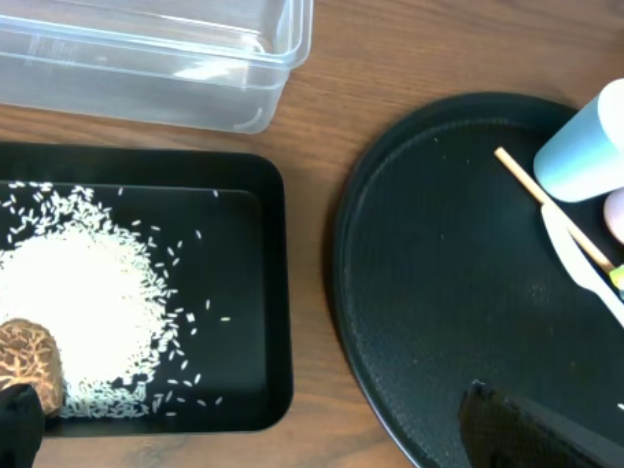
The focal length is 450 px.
I'm aiming for the thin wooden stick located at (521,176): left or right from here?
[1] right
[2] left
[1] right
Must the end effector translate rightward to align with the shallow black tray located at (461,306)?
[1] No
[2] Yes
[2] Yes
Figure out whether the light-blue cup lies left or right of the hand.
[1] right
[2] left
[1] right
Say the depth of the shallow black tray located at (461,306).
[1] 0.239 metres
[2] 0.344 metres
[2] 0.344 metres
How far is the light-blue cup in front of your fingers, counting only the gripper's forward direction?
[1] 0.247 metres
[2] 0.464 metres
[1] 0.247 metres
How far ahead, along the approach direction, is the thin wooden stick located at (521,176) from the gripper fingers?
[1] 0.305 metres
[2] 0.063 metres
[3] 0.181 metres
[4] 0.107 metres
[1] 0.305 metres
